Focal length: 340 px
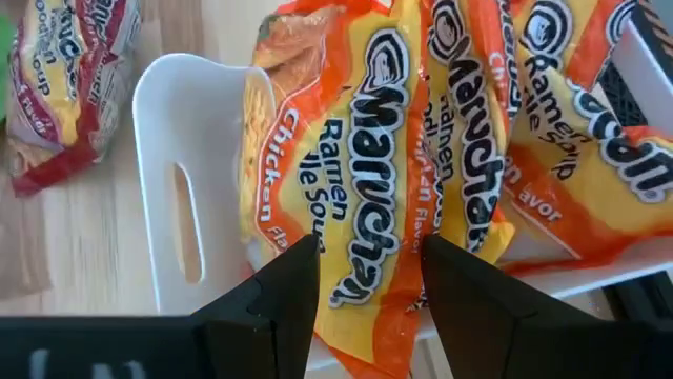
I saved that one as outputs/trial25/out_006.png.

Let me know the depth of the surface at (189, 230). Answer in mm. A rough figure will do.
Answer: Approximately 210 mm.
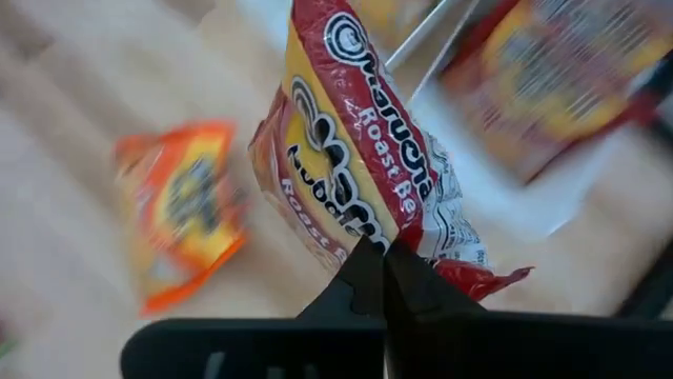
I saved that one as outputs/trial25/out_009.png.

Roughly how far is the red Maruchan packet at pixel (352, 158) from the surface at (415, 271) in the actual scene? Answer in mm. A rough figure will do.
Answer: Around 37 mm, point to point.
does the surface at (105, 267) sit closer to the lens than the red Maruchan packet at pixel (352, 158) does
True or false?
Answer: False.
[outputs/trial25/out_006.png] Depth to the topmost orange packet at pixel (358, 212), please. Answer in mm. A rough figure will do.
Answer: The camera is 100 mm from the topmost orange packet at pixel (358, 212).
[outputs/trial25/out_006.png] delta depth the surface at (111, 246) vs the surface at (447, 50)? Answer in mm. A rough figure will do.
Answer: The surface at (111, 246) sits 111 mm further back.
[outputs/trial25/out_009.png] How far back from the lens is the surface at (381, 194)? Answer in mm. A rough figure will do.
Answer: Estimated at 96 mm.
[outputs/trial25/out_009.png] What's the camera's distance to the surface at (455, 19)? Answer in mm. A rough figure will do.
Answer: The surface at (455, 19) sits about 336 mm away.
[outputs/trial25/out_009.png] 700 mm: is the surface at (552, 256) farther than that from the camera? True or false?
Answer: False.
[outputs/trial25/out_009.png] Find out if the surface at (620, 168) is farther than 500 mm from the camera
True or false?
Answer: False.
